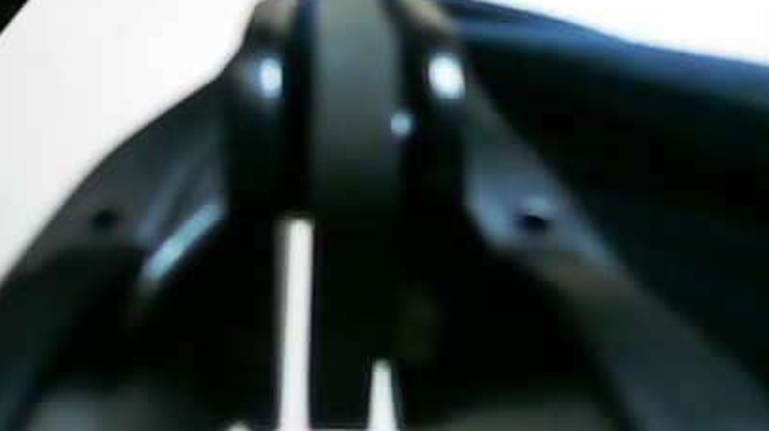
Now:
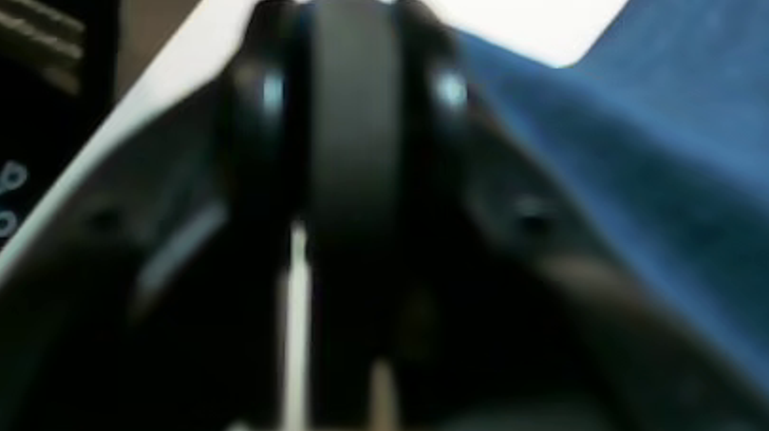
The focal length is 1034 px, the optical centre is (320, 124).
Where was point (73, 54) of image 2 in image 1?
out of view
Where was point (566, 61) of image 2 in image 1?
hidden
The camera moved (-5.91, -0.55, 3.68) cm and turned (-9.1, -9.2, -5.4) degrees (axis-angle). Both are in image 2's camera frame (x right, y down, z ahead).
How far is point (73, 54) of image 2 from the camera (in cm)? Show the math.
In image 1: out of view, so can't triangulate
Depth by eye ≈ 96.5 cm
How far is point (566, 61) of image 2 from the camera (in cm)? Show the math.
In image 1: hidden, so can't triangulate
Depth by eye ≈ 31.6 cm
